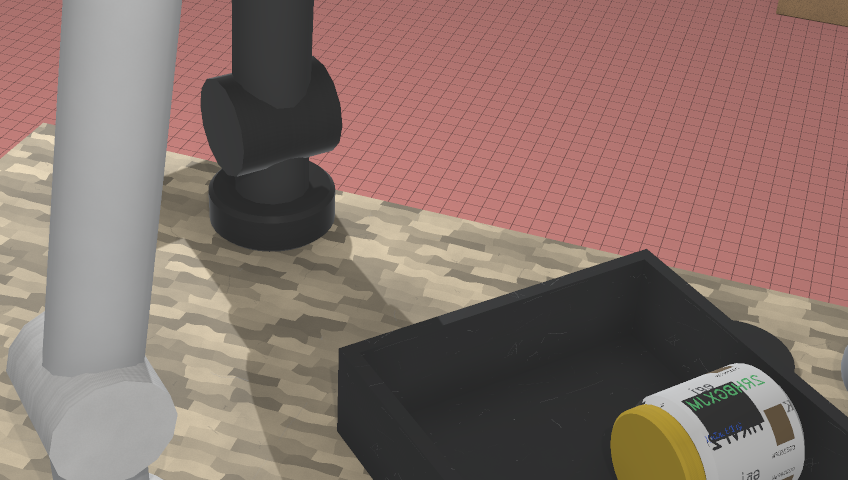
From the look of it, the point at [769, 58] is 3.3 meters from the camera.
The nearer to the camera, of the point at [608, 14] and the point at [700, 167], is the point at [700, 167].
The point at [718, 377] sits 0.9 meters from the camera.
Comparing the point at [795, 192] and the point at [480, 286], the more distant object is the point at [795, 192].
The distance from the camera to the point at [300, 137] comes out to 1.0 meters.
